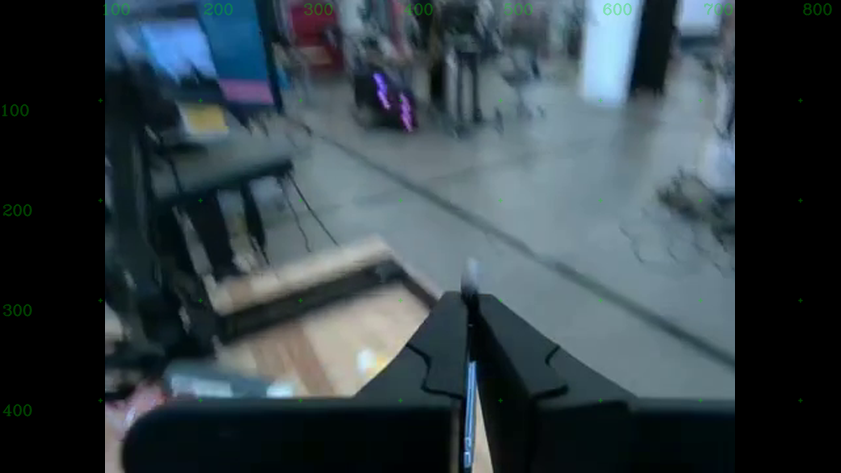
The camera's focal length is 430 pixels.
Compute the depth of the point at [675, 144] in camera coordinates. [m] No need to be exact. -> 4.3 meters
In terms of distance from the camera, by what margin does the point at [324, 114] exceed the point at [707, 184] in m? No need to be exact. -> 2.5 meters
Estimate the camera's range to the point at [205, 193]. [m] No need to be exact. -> 0.9 meters
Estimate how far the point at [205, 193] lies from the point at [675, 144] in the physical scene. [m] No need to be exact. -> 4.7 meters
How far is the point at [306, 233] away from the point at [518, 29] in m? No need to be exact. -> 4.2 meters
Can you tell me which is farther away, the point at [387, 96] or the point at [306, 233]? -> the point at [387, 96]
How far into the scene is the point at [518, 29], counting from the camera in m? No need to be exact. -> 5.4 meters
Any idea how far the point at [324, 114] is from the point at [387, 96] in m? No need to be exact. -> 1.1 meters
